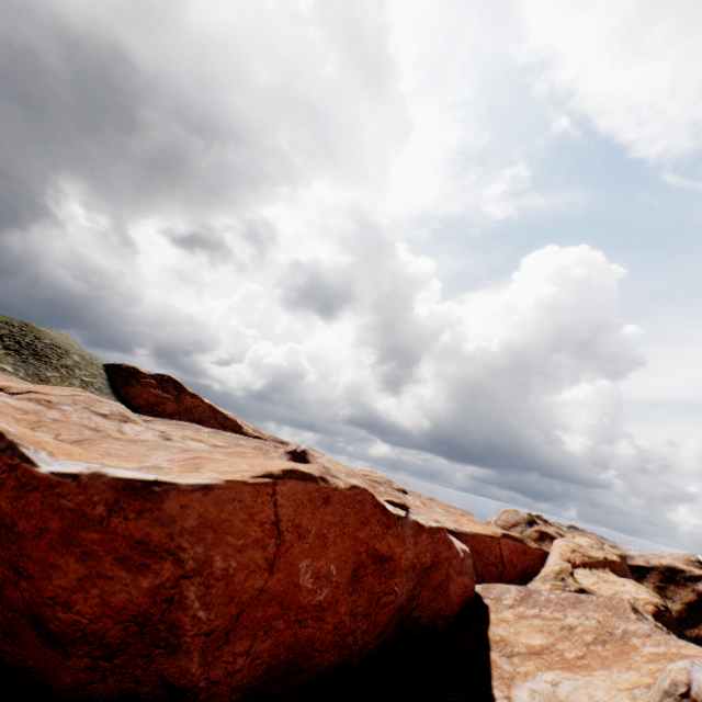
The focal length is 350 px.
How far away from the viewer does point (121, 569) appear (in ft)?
32.7

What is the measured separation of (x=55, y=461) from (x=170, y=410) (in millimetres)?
46946

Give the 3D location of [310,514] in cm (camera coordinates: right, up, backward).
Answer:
(-153, -627, -1341)

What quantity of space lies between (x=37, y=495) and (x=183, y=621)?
5.61m

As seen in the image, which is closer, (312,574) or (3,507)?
(3,507)

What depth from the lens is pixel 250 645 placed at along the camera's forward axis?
12461 mm

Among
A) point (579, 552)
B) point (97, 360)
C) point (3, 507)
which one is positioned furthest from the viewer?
point (97, 360)

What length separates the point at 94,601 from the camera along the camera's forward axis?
32.5 ft

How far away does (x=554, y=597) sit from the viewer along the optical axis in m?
22.5

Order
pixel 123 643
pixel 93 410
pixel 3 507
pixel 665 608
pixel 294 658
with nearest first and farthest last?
pixel 3 507, pixel 123 643, pixel 294 658, pixel 93 410, pixel 665 608

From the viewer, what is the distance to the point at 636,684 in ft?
48.6

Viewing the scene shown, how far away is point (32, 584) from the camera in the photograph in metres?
9.81

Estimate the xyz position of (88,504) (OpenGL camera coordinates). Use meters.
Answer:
(-7.17, -4.18, -9.59)

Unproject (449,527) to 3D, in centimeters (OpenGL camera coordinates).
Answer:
(959, -1719, -3428)

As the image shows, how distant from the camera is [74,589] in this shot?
32.2 feet

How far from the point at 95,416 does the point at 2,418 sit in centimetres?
450

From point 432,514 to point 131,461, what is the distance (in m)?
37.3

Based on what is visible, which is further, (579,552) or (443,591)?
(579,552)

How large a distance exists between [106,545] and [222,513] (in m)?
3.06

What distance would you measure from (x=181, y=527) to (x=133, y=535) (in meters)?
1.24

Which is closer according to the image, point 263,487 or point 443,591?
point 263,487

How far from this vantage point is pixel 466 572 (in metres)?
23.9

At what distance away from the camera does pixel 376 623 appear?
17.3 m
